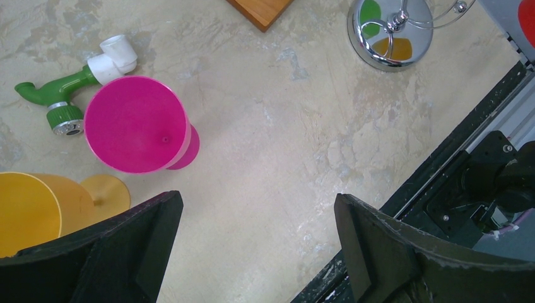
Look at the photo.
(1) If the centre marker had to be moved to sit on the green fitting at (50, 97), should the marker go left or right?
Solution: left
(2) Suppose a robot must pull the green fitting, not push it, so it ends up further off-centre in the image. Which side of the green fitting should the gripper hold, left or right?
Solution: left
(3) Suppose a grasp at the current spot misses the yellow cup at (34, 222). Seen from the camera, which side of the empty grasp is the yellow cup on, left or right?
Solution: left
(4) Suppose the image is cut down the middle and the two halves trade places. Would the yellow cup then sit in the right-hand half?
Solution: yes
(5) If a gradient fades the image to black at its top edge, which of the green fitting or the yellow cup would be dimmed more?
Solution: the green fitting
